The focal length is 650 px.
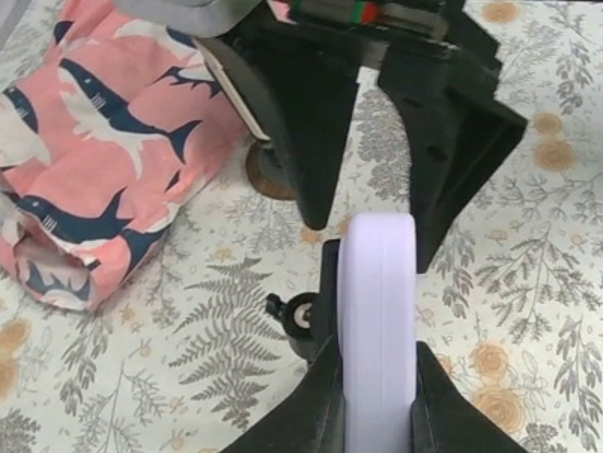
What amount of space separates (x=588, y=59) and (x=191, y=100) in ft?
1.338

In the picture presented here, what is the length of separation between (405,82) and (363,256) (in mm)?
108

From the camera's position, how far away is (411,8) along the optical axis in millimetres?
197

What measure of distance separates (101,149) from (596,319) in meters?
0.457

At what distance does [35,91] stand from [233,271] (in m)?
0.246

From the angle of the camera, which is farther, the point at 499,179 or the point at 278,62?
the point at 499,179

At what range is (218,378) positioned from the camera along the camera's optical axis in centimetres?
52.9

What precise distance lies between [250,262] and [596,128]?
35.5 cm

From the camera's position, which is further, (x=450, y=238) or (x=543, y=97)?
(x=543, y=97)

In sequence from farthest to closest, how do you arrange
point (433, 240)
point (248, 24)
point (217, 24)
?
point (433, 240)
point (248, 24)
point (217, 24)

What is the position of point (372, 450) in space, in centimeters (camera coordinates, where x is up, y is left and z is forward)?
(-3.6, -1.1, 10.1)

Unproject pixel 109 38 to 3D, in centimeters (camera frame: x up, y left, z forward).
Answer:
(17.9, 18.1, 66.3)

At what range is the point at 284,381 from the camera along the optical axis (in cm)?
51.5

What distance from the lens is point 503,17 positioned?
0.718m

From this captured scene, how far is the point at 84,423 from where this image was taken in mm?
529

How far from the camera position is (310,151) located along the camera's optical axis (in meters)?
0.289

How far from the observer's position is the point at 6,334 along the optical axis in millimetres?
592

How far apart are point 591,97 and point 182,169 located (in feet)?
1.334

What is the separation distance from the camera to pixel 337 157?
0.310m

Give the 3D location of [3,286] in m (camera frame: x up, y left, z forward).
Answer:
(-0.056, 0.266, 0.624)

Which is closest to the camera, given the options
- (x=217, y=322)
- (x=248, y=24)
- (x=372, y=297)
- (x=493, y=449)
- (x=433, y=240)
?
(x=493, y=449)

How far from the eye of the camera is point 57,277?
24.02 inches

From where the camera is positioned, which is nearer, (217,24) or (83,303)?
(217,24)
